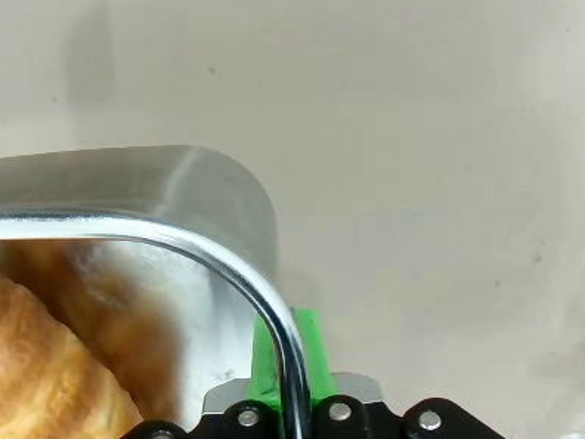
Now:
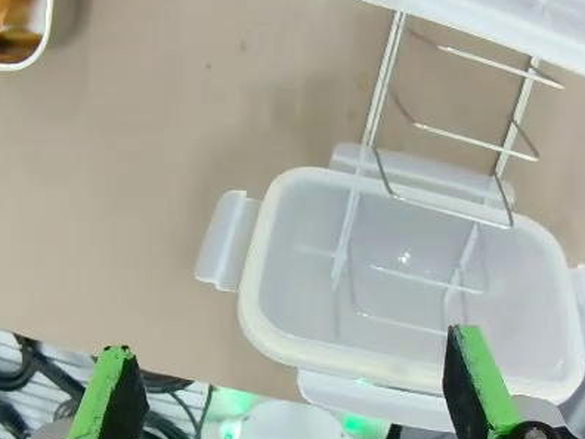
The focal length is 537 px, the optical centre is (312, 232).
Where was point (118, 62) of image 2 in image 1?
[372, 303]
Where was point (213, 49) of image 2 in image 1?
[495, 275]
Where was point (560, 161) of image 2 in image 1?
out of view
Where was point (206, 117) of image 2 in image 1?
[484, 344]
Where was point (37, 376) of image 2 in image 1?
out of view
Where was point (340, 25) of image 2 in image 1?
out of view
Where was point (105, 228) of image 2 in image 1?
out of view
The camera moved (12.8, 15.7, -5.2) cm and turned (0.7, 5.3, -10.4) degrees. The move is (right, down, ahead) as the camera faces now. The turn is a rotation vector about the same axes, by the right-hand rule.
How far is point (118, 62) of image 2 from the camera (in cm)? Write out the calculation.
Match in image 1: (372, 303)
Lens distortion: too large to triangulate
Depth by eye ~ 33.3 cm
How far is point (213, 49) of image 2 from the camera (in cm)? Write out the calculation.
Match in image 1: (495, 275)
Lens distortion: too large to triangulate
Depth by eye ~ 32.7 cm
